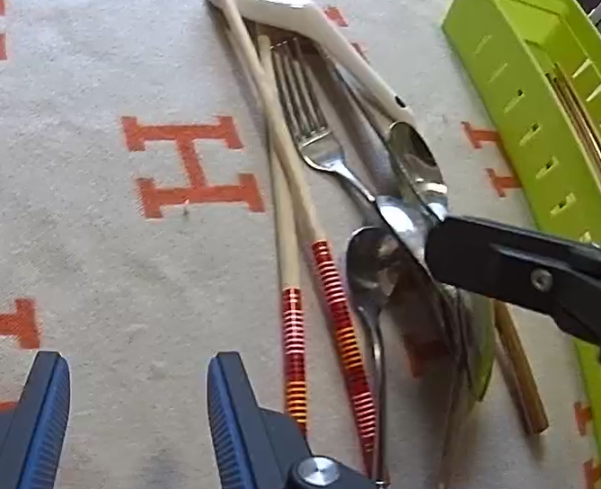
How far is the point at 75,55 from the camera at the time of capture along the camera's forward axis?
0.679ft

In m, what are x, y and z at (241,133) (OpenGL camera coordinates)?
(-0.023, 0.045, -0.221)

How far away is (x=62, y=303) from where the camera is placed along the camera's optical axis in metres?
0.163

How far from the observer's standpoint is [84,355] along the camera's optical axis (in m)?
0.159

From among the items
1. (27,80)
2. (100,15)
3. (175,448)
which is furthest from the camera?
(100,15)

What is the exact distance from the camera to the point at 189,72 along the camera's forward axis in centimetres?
22.5

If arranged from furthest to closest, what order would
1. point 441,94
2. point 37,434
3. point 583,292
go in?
point 441,94 → point 583,292 → point 37,434

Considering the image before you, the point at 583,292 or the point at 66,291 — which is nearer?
the point at 583,292

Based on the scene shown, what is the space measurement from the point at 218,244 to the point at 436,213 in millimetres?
98

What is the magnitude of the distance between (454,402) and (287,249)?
0.289 feet

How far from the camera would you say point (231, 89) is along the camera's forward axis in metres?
0.229

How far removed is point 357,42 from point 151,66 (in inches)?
4.57

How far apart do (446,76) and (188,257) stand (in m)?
0.192

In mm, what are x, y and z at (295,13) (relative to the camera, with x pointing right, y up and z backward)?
(2, 106, -244)

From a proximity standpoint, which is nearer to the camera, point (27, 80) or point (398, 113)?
point (27, 80)

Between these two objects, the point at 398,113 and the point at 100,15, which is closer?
the point at 100,15

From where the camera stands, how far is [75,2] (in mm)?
220

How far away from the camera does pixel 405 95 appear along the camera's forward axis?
274 mm

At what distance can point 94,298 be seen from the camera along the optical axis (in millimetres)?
168

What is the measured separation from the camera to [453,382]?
0.203 meters

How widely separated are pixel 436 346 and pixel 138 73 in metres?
0.164

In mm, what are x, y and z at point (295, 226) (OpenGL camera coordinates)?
(-2, 7, -209)

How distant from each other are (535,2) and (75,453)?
37.3 centimetres
